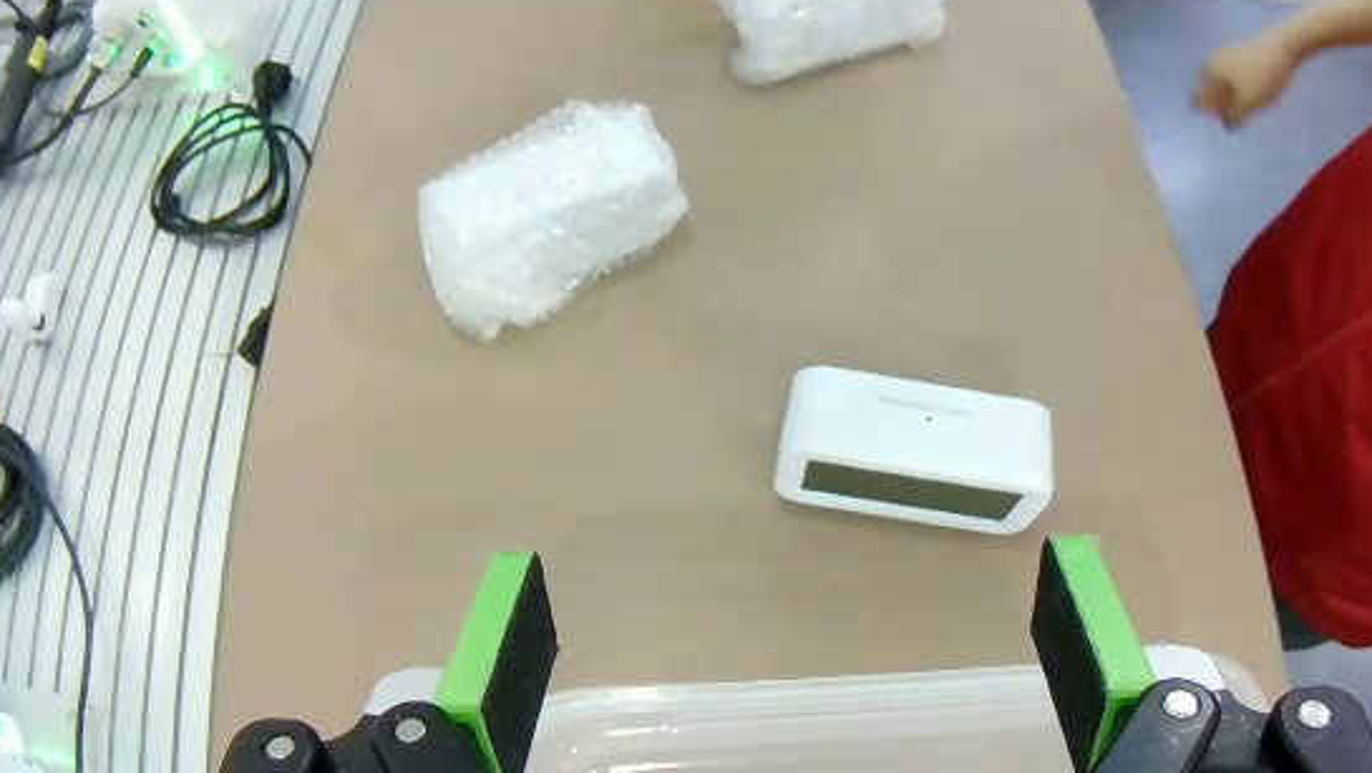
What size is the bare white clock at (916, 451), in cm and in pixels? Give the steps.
True span ~ 13.4 cm
Endpoints: (783, 430), (1054, 474)
Span in the image = sqrt((1054 - 783)**2 + (474 - 430)**2) = 275 px
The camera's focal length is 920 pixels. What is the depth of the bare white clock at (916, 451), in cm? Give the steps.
Depth = focal length * true span / span in the image = 920 * 13.4 / 275 = 44.8 cm
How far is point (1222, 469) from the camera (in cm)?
50.8
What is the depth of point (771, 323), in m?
0.541
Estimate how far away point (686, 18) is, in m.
0.672
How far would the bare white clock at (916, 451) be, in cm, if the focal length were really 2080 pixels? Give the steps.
Depth = focal length * true span / span in the image = 2080 * 13.4 / 275 = 101.4 cm
